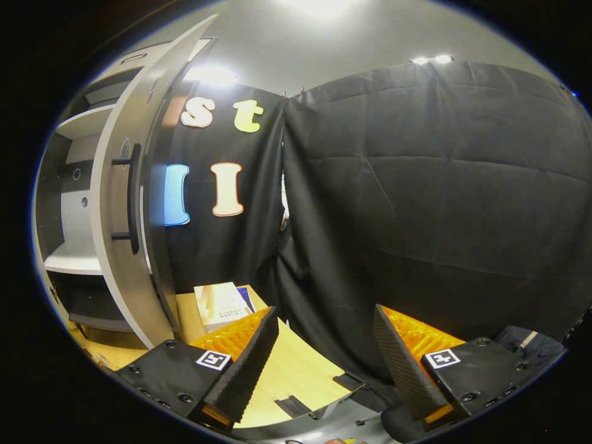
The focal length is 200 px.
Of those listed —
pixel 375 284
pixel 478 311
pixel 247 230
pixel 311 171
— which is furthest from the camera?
pixel 247 230

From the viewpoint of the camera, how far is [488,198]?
0.357m

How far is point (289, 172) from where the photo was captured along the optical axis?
108.3 cm

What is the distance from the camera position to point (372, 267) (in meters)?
0.690

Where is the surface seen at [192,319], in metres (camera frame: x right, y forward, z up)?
(-0.421, 0.593, -0.416)

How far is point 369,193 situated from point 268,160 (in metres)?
0.690

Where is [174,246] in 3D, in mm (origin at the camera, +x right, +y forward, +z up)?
(-570, 775, -124)

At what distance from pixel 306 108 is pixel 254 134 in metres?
0.358

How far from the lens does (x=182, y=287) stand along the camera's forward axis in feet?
2.649

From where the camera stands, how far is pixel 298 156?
3.369ft

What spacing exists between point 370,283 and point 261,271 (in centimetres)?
67.4

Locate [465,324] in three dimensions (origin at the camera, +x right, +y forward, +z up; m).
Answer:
(0.551, 0.378, -0.398)

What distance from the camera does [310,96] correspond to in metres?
0.964

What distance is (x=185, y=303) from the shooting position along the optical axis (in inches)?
27.37

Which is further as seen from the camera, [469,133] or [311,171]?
[311,171]

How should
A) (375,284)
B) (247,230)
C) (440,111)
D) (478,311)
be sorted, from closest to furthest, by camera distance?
(478,311) < (440,111) < (375,284) < (247,230)

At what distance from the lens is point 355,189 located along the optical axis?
725mm

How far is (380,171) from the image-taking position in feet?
2.102

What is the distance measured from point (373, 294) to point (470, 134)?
777 millimetres

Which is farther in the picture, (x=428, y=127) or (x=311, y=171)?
(x=311, y=171)

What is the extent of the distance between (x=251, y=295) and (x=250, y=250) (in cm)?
31.2

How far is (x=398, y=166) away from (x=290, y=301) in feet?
3.195
